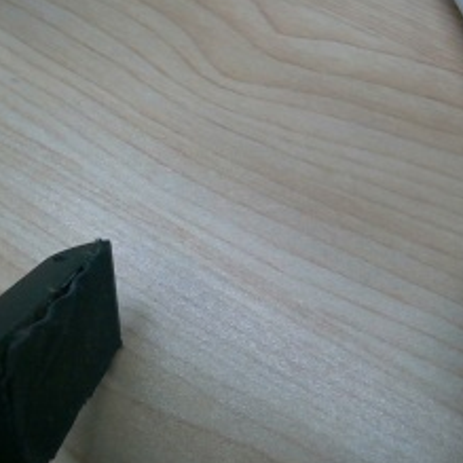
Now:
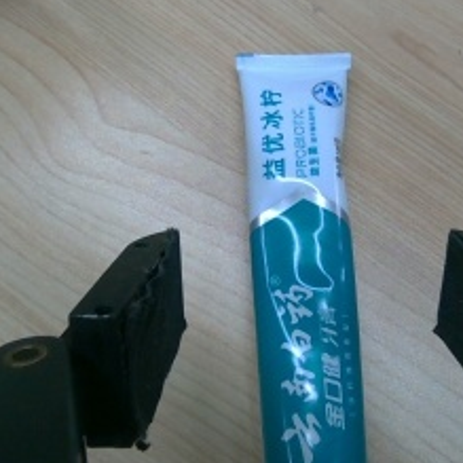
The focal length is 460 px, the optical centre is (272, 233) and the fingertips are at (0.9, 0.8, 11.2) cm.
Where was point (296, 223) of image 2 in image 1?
out of view
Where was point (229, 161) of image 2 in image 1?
[445, 63]
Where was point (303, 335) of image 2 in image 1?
out of view
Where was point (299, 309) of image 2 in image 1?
out of view
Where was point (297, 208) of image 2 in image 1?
out of view
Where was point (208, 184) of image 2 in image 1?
[425, 87]
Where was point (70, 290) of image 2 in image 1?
[260, 215]
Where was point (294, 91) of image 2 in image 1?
out of view
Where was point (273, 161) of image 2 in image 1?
out of view
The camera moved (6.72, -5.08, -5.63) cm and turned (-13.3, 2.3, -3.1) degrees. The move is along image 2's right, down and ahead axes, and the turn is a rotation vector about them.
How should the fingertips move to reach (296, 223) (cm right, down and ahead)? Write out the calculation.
In image 1: out of view, so can't triangulate
Depth by eye ~ 15.5 cm
Right of the camera = (x - centre x) * depth / focal length = (296 - 272) * 15.5 / 460 = 0.8 cm
Down from the camera = (y - centre y) * depth / focal length = (223 - 233) * 15.5 / 460 = -0.3 cm
From the fingertips = (right, down, depth) - fingertips = (0.8, -0.3, 15.5) - (0.9, 0.8, 11.2) = (-0.1, -1.1, 4.3) cm
Would closing now pinch that exact spot? no
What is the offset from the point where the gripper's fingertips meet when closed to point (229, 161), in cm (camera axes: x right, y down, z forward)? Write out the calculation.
In image 1: (445, 63)
Lens distortion: small
Corrected for the turn = (445, 63) rotated by (13.3, -2.3, 3.1) degrees = (457, -58)
Disparity in x = 457 - 229 = 228 px
Pixels from centre = 457 - 272 = 185 px
Depth = (focal length * move right - pixels from centre * move ahead) / disparity = (460 * 6.72 - 185 * (-5.63)) / 228 = (3091.2 - (-1041.55)) / 228 = 4132.75 / 228 = 18.1 cm
Right of the camera = (x - centre x) * depth / focal length = (229 - 272) * 18.1 / 460 = -1.7 cm
Down from the camera = (y - centre y) * depth / focal length = (161 - 233) * 18.1 / 460 = -2.8 cm
From the fingertips = (right, down, depth) - fingertips = (-1.7, -2.8, 18.1) - (0.9, 0.8, 11.2) = (-2.6, -3.6, 6.9) cm
Would closing now pinch that exact spot? no
